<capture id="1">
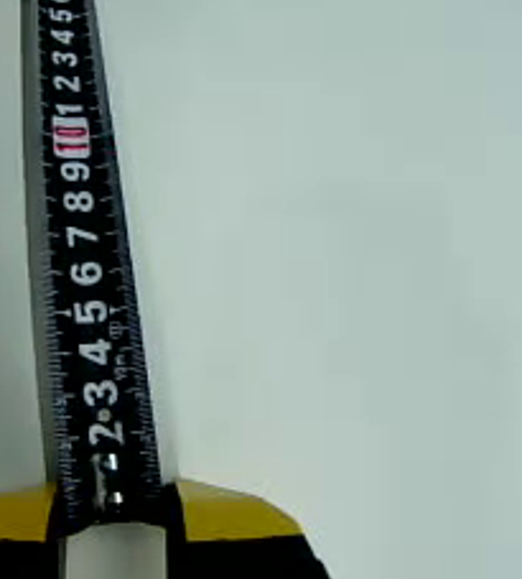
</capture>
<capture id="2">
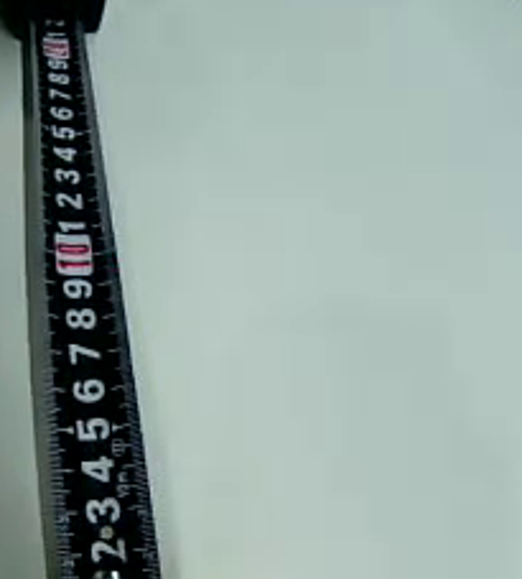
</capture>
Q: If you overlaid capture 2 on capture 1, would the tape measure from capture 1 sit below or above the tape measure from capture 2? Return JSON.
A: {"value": "above"}
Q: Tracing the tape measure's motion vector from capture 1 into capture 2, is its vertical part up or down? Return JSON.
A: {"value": "down"}
